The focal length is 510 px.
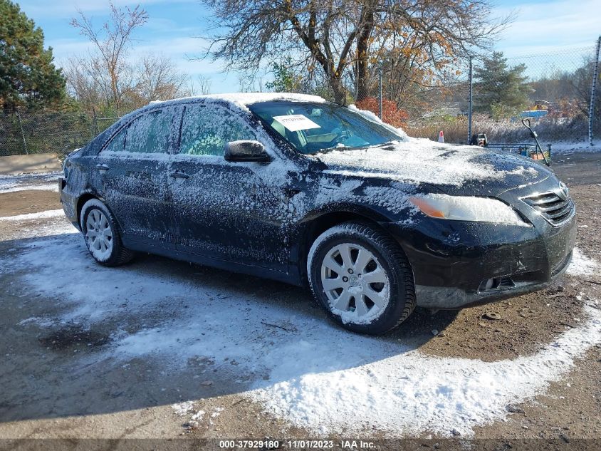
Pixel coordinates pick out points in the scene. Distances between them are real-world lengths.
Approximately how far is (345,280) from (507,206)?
110cm

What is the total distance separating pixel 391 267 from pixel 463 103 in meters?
16.0

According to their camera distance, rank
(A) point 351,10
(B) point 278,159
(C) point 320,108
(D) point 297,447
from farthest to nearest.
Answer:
1. (A) point 351,10
2. (C) point 320,108
3. (B) point 278,159
4. (D) point 297,447

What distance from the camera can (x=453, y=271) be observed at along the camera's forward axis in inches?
117

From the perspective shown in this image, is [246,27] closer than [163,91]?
Yes

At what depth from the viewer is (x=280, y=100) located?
4379mm

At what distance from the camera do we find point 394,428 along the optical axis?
2.40m

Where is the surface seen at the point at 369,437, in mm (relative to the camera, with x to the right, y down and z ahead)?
(318, 982, 2353)

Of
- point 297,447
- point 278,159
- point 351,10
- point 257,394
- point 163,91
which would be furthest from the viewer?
point 163,91

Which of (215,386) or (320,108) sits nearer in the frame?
(215,386)

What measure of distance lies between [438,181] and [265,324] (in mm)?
1568

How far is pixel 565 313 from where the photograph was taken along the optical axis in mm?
3569

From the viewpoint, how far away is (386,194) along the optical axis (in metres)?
3.14

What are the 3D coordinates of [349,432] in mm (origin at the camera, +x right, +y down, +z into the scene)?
(229, 974, 2390)

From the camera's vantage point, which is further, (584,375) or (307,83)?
(307,83)

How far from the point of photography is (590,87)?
1491 centimetres

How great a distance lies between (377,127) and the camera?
4.60 meters

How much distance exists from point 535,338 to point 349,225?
1.37m

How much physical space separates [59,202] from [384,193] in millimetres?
8410

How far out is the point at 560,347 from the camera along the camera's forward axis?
3093mm

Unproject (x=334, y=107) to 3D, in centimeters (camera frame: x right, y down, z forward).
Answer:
(31, -109, 470)

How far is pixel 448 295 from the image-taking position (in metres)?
3.03

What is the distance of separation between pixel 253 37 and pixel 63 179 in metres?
11.0
